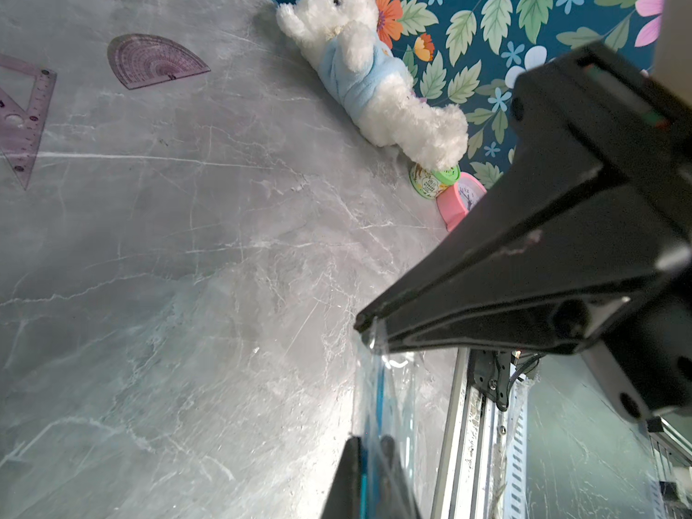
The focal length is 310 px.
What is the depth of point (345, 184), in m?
0.42
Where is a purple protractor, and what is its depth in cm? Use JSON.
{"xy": [147, 60], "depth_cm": 32.2}
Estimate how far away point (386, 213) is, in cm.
44.1
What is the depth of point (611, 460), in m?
0.52
